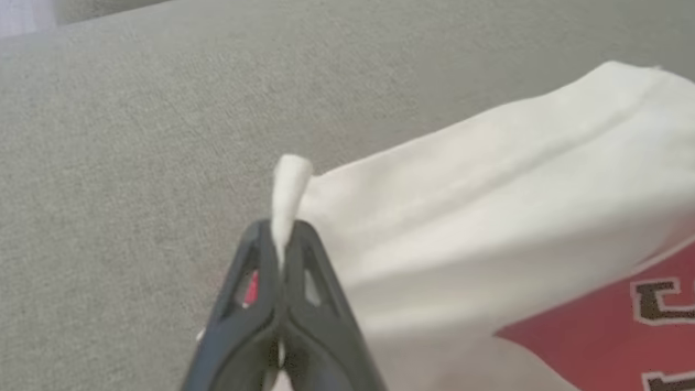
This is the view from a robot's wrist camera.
distance from camera to pixel (49, 256), in cm? 21.3
Give me the depth of pixel (639, 8). Give it in cm. 37.7
How far is pixel (101, 201) from pixel (82, 278), in cm? 4.1
Is the distance from the camera to pixel (558, 250) greater than the distance to pixel (101, 201)? no
Which one is more in the foreground, pixel (517, 232) or pixel (23, 361)? pixel (517, 232)
how far between pixel (49, 256) and pixel (639, 8)
Give it in cm. 38.8
Camera distance of pixel (82, 278), in cm? 20.7
